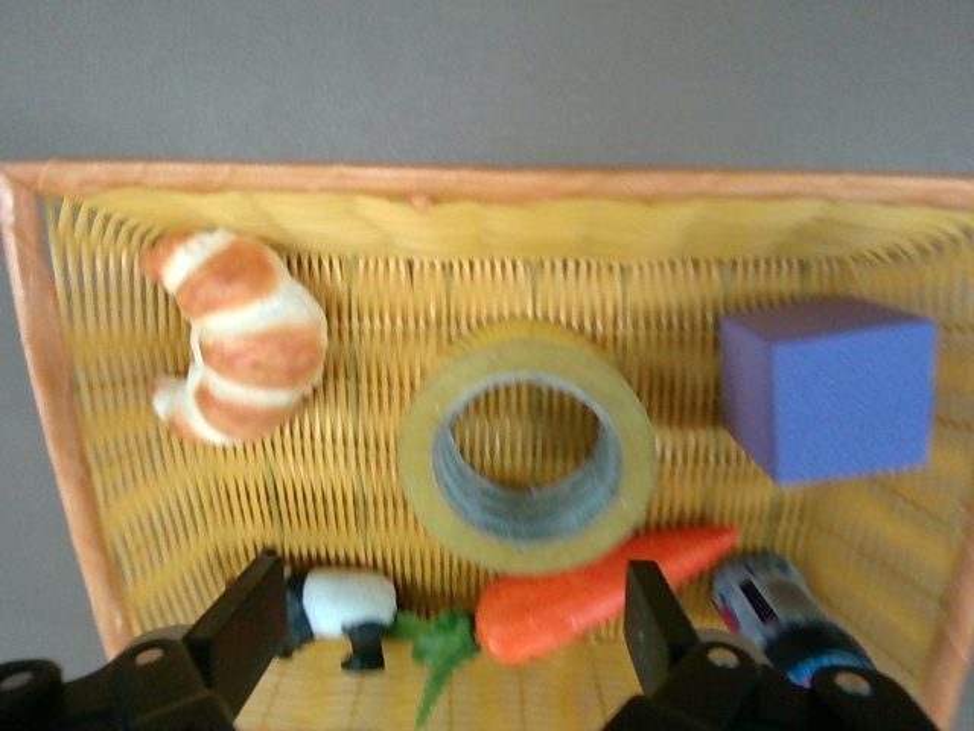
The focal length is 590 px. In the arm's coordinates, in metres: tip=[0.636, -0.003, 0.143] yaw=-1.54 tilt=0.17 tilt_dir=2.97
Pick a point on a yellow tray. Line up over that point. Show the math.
Yellow tray: at (458, 186)
Going straight down, the gripper lands at: (481, 422)
Gap right in the picture ≈ -0.003 m
Gap up in the picture ≈ 0.113 m
Picture right, in the arm's axes = (cos(yaw), sin(yaw)) = (cos(-1.54), sin(-1.54)) = (0.031, -1.000)
Picture up, in the arm's axes = (-sin(yaw), cos(yaw)) = (1.000, 0.031)
Move = gap right × picture right + gap up × picture up = -0.003 × (0.031, -1.000) + 0.113 × (1.000, 0.031) = (0.113, 0.007) m
Target = tip + move = (0.636, -0.003) + (0.113, 0.007) = (0.749, 0.004) m
Length of the move = √(0.113² + 0.007²) = 0.113 m
Lined up already (within 0.02 m)? 0.113 ≥ 0.02, so no
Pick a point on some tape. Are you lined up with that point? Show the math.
Tape: at (528, 451)
Going straight down, the gripper lands at: (481, 422)
Gap right in the picture ≈ 0.025 m
Gap up in the picture ≈ -0.016 m
Picture right, in the arm's axes = (cos(yaw), sin(yaw)) = (cos(-1.54), sin(-1.54)) = (0.031, -1.000)
Picture up, in the arm's axes = (-sin(yaw), cos(yaw)) = (1.000, 0.031)
Move = gap right × picture right + gap up × picture up = 0.025 × (0.031, -1.000) + (-0.016) × (1.000, 0.031) = (-0.015, -0.025) m
Target = tip + move = (0.636, -0.003) + (-0.015, -0.025) = (0.621, -0.028) m
Length of the move = √((-0.015)² + (-0.025)²) = 0.029 m
Lined up (within 0.02 m)? 0.029 ≥ 0.02, so no
